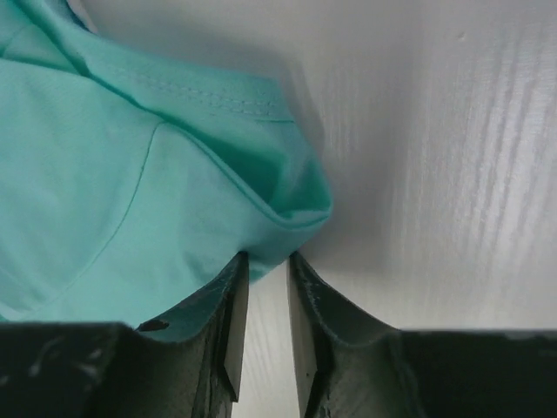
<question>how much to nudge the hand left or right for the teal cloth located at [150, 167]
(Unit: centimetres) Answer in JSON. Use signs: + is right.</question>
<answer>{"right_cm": -4.9}</answer>
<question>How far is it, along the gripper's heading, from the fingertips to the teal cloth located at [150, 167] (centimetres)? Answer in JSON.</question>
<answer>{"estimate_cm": 2.3}</answer>
